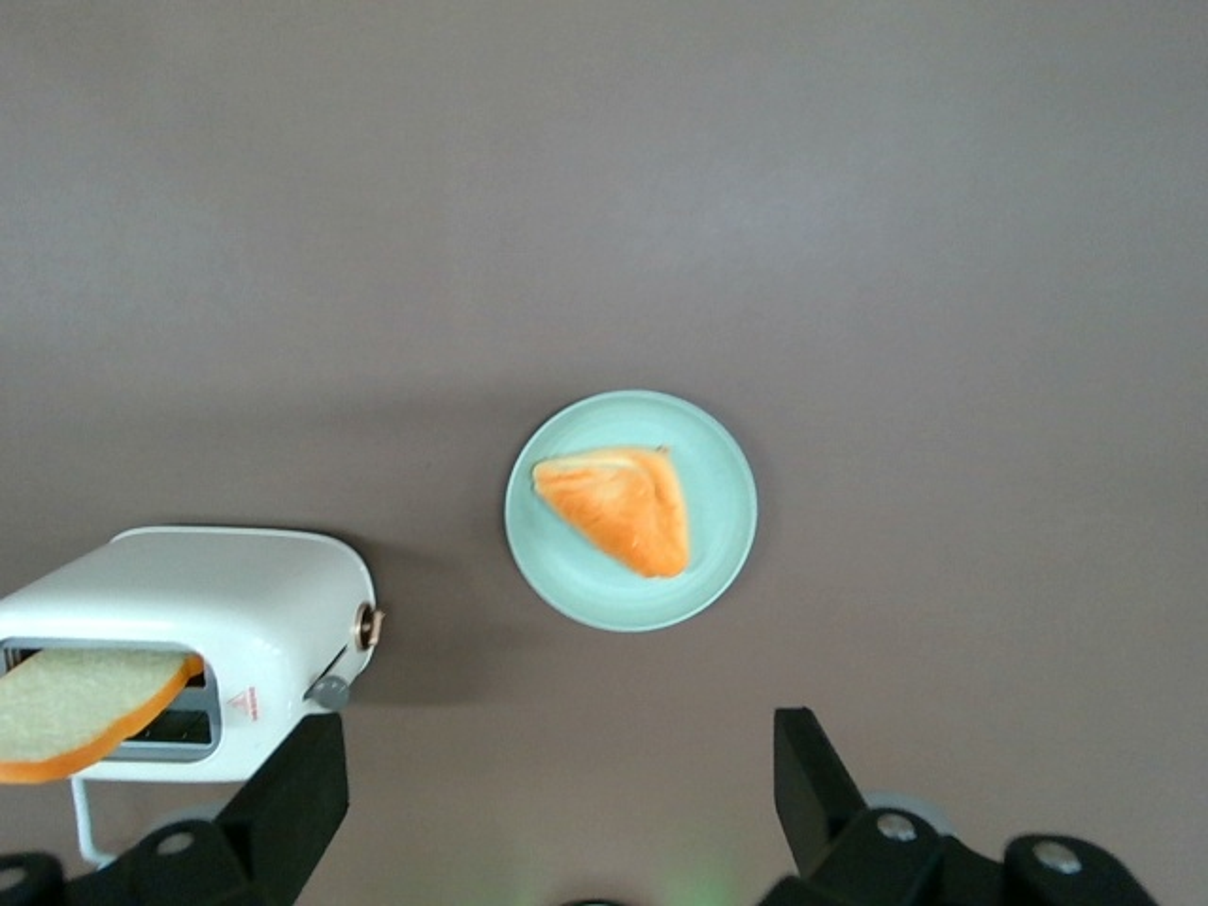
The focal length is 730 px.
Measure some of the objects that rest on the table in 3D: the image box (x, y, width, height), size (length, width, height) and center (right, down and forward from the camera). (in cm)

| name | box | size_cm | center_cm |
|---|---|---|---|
| light green plate | [506, 391, 251, 241] | [19.9, 19.6, 1.8] | [2.1, 4.9, 59.8] |

